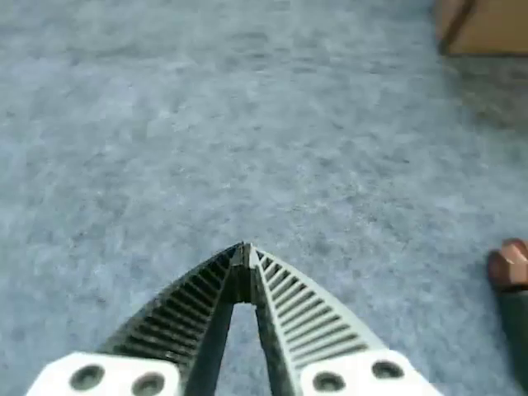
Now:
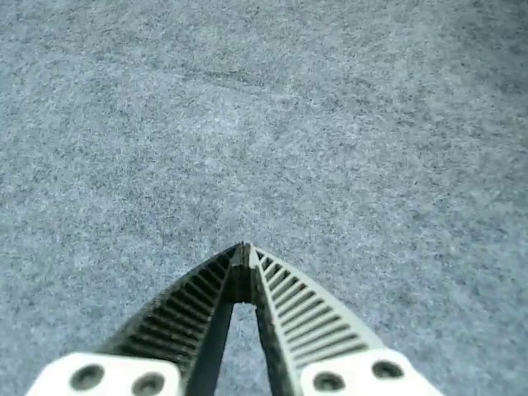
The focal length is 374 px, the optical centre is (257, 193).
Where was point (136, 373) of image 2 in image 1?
on the gripper
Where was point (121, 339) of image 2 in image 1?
on the gripper
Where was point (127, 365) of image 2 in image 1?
on the gripper
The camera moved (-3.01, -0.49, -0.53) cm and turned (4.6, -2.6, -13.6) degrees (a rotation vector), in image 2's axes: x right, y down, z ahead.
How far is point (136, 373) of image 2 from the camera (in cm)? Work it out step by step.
Match in image 1: it moves with the camera, so can't triangulate
Estimated depth ~ 7.4 cm
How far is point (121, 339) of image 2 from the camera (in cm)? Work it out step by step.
Match in image 1: it moves with the camera, so can't triangulate
Estimated depth ~ 8.6 cm
